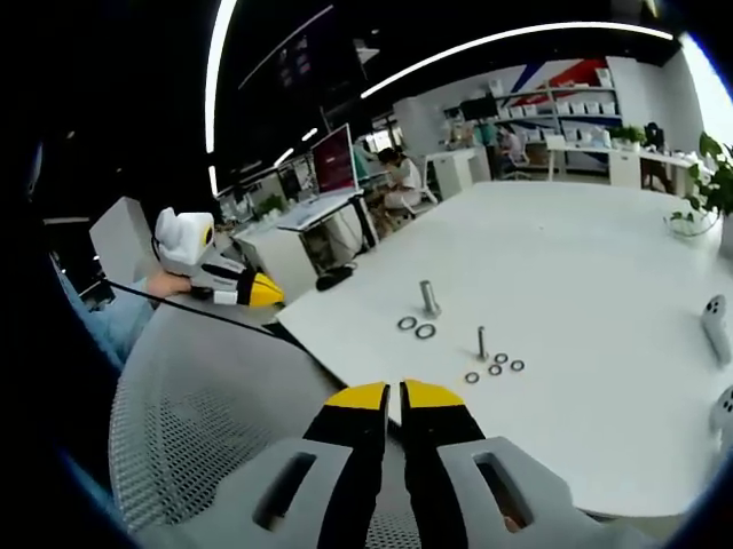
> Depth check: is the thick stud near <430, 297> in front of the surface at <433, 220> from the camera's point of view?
Yes
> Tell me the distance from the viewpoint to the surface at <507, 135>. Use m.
Around 3.562m
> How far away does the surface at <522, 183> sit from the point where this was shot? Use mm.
Around 974mm
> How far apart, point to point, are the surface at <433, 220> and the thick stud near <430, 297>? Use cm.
Around 54.1cm
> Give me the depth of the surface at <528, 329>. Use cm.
Around 31.2cm
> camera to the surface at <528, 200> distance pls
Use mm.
Around 759mm
